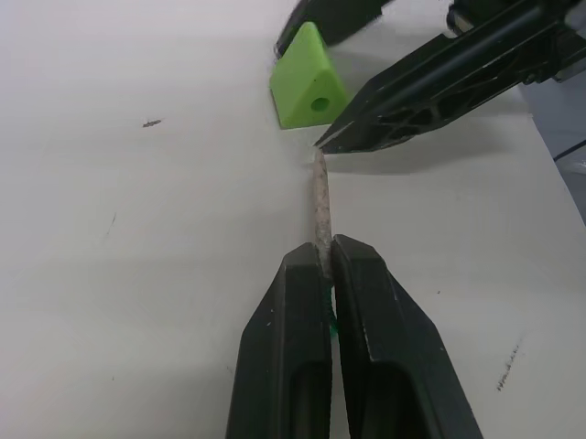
sensor-to-point (150, 392) distance	8.9 cm.
range to point (447, 290)	10.7 cm.
point (301, 230) camera range	11.3 cm.
